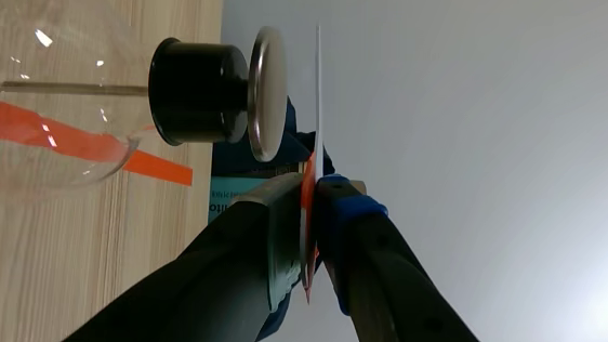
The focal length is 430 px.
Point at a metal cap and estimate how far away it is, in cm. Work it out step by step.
Pixel: (267, 90)
Opposite edges: (265, 160), (270, 27)
Size in the image = √((270 − 265)² + (160 − 27)²) = 133 px
True size ≈ 4.7 cm
Distance = focal length × true size / size in the image = 430 × 4.7 / 133 = 15.2 cm
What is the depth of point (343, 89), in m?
1.09
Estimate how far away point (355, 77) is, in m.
1.07
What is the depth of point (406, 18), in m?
0.98
